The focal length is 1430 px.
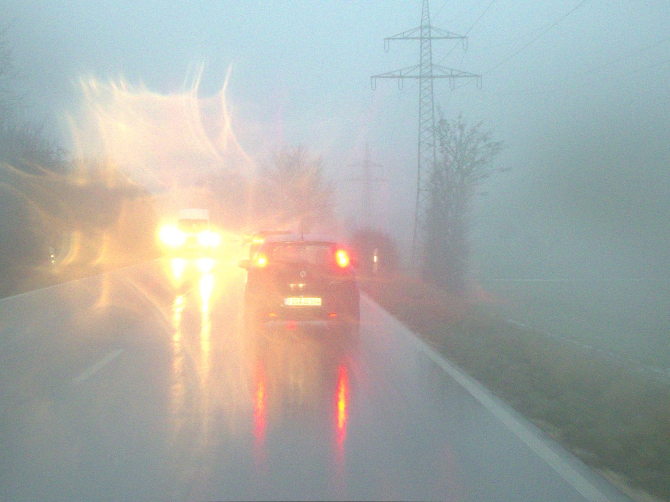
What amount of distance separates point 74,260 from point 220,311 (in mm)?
23004

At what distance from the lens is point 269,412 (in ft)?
64.1

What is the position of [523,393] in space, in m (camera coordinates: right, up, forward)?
(1.74, -1.31, 13.29)

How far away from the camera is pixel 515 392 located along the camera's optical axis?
45.3ft

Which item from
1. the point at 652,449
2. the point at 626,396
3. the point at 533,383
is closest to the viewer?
the point at 652,449

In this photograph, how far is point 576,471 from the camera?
363 inches

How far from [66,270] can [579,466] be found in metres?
33.6

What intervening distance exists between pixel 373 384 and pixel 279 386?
1.29 metres

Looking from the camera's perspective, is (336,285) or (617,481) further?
(336,285)

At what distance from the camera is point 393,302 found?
19471 millimetres

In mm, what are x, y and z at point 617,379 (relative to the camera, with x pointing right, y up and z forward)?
(2694, -1213, 13717)

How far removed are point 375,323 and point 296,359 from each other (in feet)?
3.88

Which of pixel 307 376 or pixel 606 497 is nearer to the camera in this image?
pixel 606 497

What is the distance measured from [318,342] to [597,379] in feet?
21.0

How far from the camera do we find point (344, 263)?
1961 cm

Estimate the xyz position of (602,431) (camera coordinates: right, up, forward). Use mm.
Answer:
(2022, -1355, 10878)

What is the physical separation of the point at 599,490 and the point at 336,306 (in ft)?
36.7

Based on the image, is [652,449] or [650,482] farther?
[652,449]

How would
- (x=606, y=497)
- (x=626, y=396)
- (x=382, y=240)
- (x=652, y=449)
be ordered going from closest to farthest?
(x=606, y=497) → (x=652, y=449) → (x=626, y=396) → (x=382, y=240)

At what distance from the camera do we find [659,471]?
915cm

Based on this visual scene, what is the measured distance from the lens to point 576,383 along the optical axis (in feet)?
45.0

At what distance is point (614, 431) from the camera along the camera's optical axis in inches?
423

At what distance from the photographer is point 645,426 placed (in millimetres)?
10718
